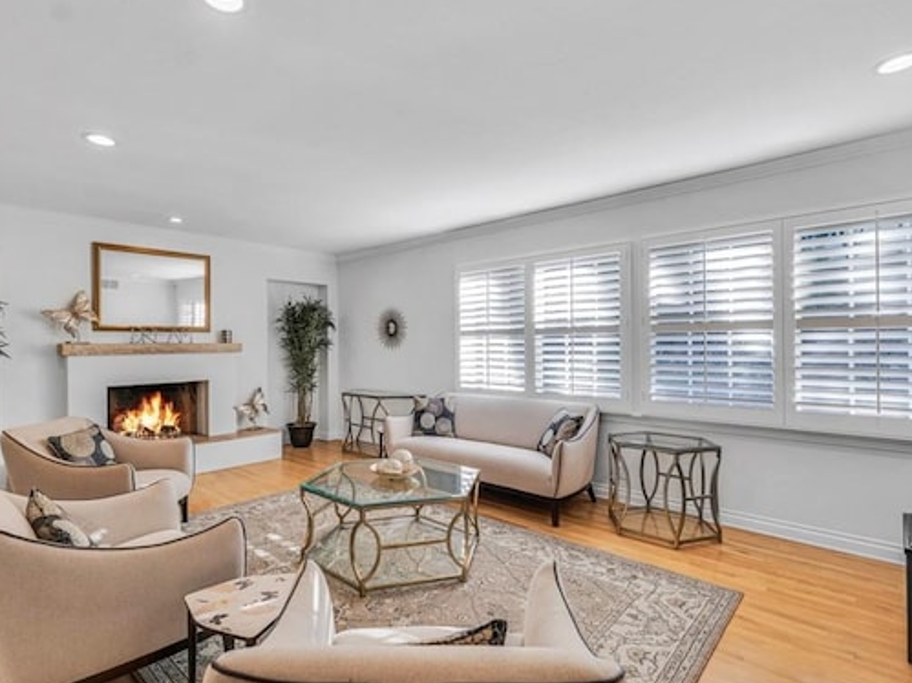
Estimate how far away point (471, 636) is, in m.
1.068
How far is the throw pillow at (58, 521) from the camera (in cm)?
191.5
